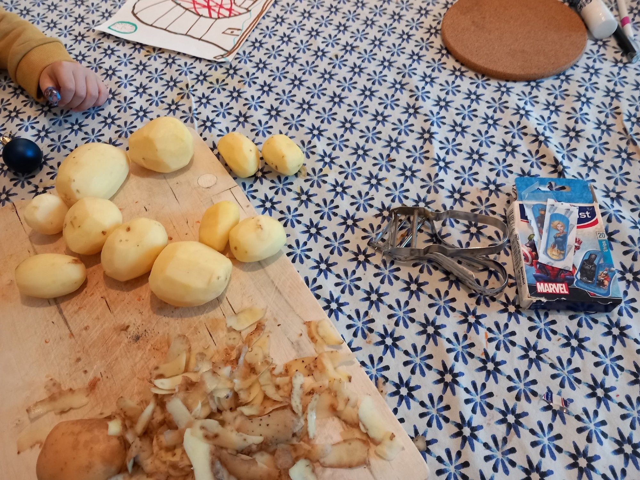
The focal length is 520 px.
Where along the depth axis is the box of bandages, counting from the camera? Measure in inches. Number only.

16.2

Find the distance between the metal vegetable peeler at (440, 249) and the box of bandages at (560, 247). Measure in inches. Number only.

3.7

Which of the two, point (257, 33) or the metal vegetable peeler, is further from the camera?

point (257, 33)

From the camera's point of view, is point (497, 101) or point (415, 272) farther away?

point (497, 101)

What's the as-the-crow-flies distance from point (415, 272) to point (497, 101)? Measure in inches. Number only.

9.1

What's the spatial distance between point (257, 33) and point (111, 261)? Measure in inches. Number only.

14.1

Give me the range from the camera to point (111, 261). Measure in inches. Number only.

14.9

